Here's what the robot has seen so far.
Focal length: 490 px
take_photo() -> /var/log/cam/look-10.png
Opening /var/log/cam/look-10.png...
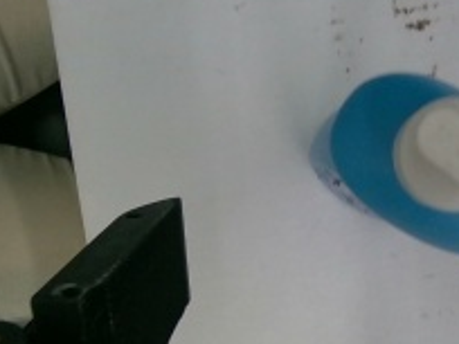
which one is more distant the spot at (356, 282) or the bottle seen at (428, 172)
the spot at (356, 282)
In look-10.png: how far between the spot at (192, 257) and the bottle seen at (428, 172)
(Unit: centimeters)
about 21.8 cm
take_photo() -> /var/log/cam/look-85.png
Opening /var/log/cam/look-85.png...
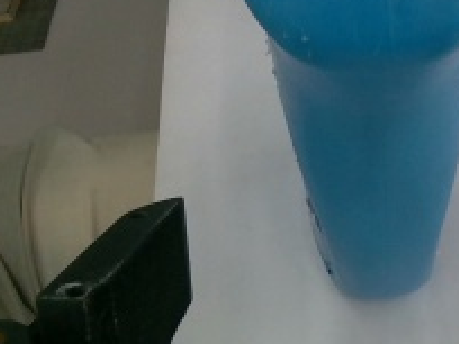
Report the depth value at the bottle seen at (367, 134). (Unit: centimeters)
about 9.6 cm
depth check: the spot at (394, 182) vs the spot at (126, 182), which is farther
the spot at (126, 182)
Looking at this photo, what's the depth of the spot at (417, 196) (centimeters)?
about 11.6 cm
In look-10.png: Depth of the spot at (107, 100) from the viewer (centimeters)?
about 33.9 cm
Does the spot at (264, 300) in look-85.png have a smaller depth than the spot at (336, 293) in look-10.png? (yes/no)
yes
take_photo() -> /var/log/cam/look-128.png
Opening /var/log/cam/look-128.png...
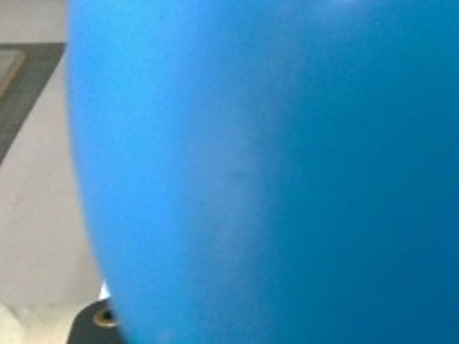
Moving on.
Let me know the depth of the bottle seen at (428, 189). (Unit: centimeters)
about 4.1 cm
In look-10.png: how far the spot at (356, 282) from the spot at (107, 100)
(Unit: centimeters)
about 20.3 cm
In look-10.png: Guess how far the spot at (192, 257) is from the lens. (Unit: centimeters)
about 33.1 cm
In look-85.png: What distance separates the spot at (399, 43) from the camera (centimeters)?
about 7.1 cm
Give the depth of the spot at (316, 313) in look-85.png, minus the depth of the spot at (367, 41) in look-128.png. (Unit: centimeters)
15.0 cm
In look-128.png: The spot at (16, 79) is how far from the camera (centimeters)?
about 155.8 cm
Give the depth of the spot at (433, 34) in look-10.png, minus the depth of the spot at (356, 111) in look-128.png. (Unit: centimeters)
26.8 cm
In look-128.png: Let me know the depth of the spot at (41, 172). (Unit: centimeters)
about 127.6 cm
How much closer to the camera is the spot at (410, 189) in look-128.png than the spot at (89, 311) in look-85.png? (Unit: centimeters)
2.7 cm
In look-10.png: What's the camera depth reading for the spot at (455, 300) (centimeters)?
about 30.6 cm
